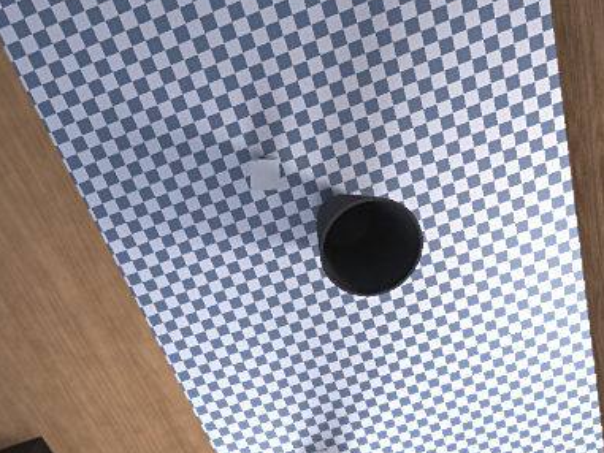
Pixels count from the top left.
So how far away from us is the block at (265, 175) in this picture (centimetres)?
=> 38.9 cm
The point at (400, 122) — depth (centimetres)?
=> 42.4 cm
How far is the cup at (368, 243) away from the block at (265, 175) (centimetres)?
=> 13.7 cm
